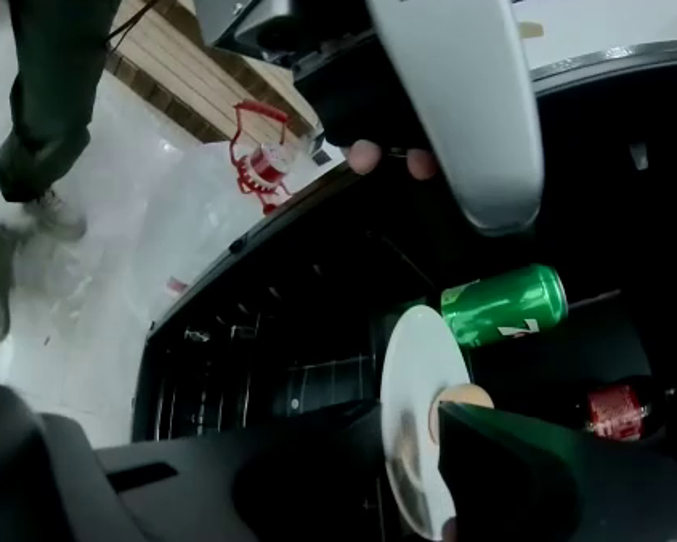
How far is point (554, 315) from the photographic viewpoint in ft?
0.465

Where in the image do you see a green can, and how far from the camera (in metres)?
(506, 305), 0.166 metres

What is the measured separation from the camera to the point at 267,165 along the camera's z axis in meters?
0.364

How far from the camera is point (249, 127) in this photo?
1.048 m

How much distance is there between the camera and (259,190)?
0.373 m

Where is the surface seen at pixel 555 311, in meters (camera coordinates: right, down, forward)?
(0.170, 0.033, 0.141)

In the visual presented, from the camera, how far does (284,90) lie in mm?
1140

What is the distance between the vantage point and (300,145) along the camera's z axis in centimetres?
129.7

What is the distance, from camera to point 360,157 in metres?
0.116

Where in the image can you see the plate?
[409, 387]

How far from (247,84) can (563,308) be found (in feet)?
4.870

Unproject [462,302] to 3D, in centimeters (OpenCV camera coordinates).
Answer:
(10.9, 2.8, 19.3)

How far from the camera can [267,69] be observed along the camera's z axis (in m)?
1.074
